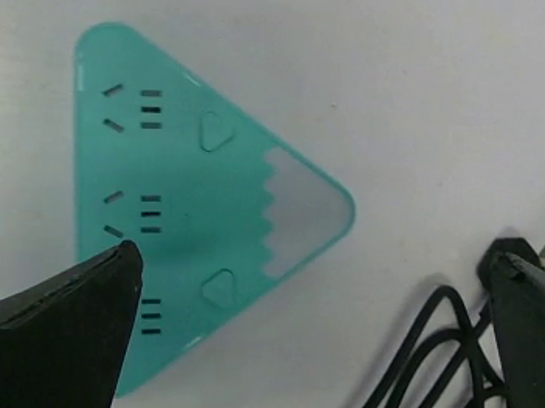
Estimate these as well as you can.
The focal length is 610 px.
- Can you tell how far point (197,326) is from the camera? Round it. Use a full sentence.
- The camera depth at point (197,326) is 10in.
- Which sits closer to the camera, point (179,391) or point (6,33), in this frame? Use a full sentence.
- Between point (6,33) and point (179,391), the nearer to the camera turns out to be point (6,33).
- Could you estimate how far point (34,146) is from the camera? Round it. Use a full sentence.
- Point (34,146) appears at a camera distance of 10in.
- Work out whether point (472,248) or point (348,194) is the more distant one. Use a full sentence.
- For point (472,248) versus point (348,194), the deeper object is point (472,248).
